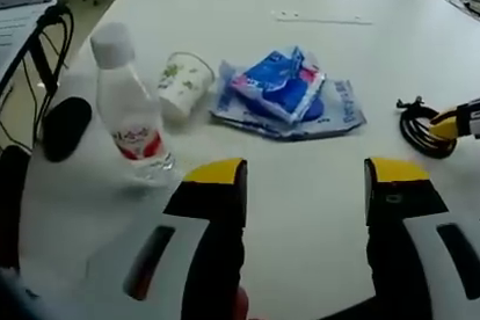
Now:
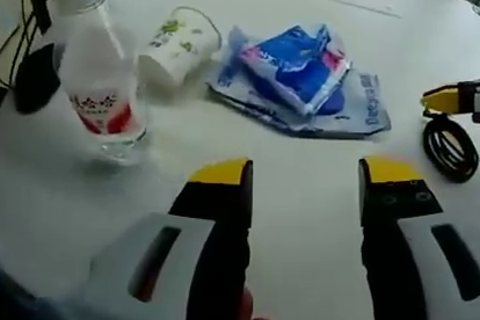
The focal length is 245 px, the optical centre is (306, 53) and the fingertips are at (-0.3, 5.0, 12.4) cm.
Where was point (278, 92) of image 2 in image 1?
[267, 108]
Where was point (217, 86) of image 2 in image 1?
[217, 112]
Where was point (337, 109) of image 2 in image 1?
[319, 114]
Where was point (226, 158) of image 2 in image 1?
[220, 159]
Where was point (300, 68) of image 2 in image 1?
[282, 86]
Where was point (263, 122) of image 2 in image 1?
[259, 134]
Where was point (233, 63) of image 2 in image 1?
[227, 91]
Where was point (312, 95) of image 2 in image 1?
[295, 106]
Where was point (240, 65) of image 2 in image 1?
[233, 92]
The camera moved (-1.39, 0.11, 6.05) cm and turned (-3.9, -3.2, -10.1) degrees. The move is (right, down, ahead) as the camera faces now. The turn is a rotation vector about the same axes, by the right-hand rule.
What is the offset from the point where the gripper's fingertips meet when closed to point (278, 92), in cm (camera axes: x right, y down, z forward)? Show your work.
In image 1: (267, 108)
Lens distortion: small
Without the rotation = (267, 108) rotated by (3.9, 3.2, 10.1) degrees = (274, 84)
Parallax in y = 84 - 92 = -8 px, too small to triangulate
Depth: about 25.2 cm
Right of the camera = (x - centre x) * depth / focal length = (278 - 306) * 25.2 / 245 = -2.9 cm
Down from the camera = (y - centre y) * depth / focal length = (92 - 53) * 25.2 / 245 = 4.0 cm
Offset = (right, down, depth) - fingertips = (-2.9, 4.0, 25.2) - (-0.3, 5.0, 12.4) = (-2.6, -1.0, 12.8) cm
Between the fingers? no
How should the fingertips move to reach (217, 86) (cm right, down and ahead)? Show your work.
In image 1: (217, 112)
Lens distortion: small
Without the rotation = (217, 112) rotated by (3.9, 3.2, 10.1) degrees = (226, 79)
Parallax in x = 226 - 217 = 9 px, too small to triangulate
Depth: about 24.1 cm
Right of the camera: about -9.2 cm
Down from the camera: about 3.4 cm
Offset = (right, down, depth) - fingertips = (-9.2, 3.4, 24.1) - (-0.3, 5.0, 12.4) = (-8.9, -1.6, 11.7) cm
Between the fingers? no
